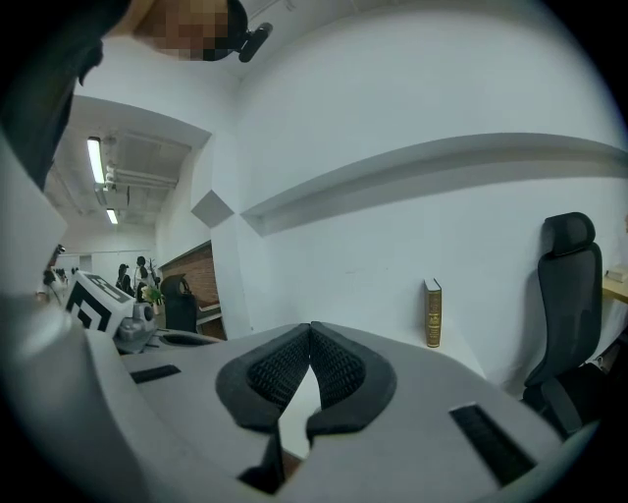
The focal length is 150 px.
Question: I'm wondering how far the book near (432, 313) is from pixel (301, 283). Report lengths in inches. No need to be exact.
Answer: ~25in

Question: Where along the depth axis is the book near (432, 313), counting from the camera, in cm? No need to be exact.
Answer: ~39cm

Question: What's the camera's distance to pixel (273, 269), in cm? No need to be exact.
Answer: ~95cm

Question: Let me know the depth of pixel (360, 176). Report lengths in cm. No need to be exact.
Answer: ~64cm

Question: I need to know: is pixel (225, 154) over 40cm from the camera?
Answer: yes

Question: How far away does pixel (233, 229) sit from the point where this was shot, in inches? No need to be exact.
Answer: ~34in

